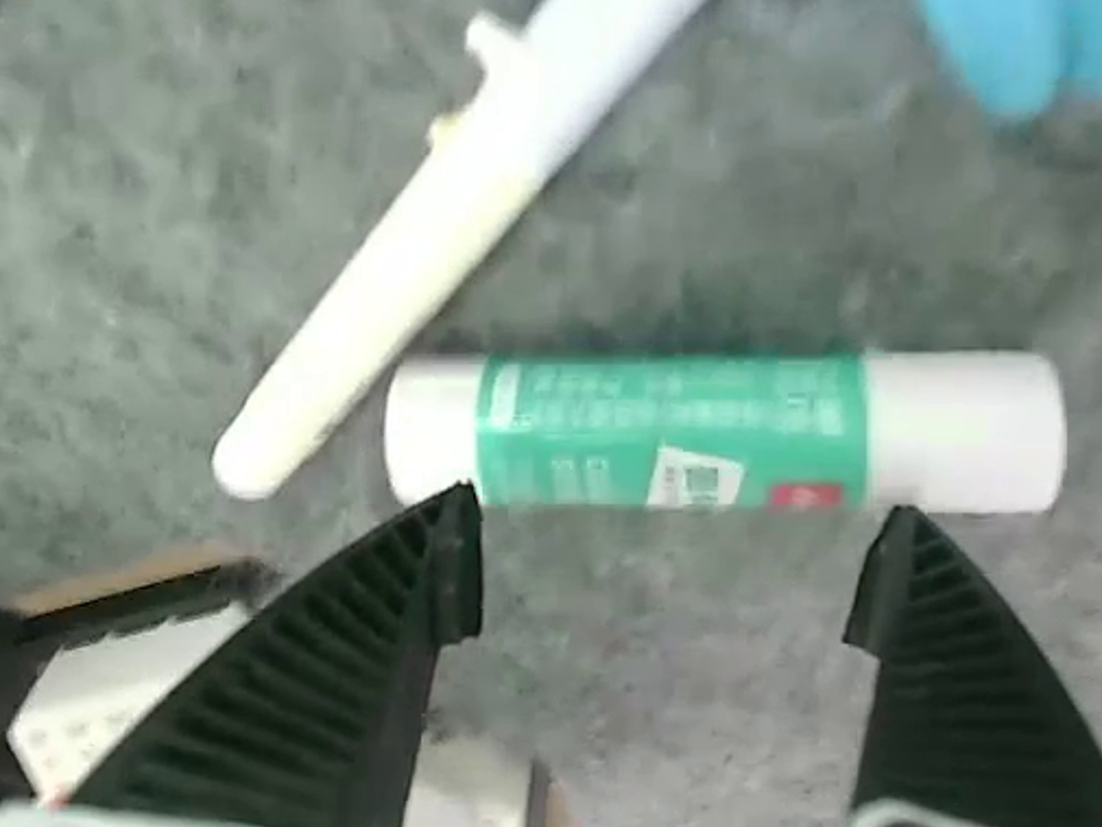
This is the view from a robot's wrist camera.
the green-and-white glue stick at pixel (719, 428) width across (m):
0.022
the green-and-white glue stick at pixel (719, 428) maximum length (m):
0.093
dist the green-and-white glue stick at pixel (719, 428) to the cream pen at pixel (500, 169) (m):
0.047
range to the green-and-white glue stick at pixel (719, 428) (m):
0.136
